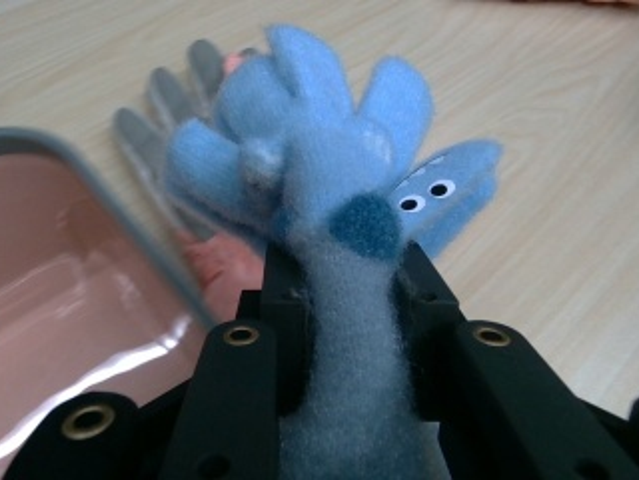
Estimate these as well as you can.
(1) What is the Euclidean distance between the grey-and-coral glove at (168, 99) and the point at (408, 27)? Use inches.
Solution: around 8.6in
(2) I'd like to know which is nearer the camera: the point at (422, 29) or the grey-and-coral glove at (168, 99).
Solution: the grey-and-coral glove at (168, 99)
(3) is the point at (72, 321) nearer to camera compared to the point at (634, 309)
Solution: yes
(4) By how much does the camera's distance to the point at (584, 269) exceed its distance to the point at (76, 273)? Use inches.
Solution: around 1.7in
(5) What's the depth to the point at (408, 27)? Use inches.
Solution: around 14.6in
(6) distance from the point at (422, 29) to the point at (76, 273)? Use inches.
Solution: around 12.9in
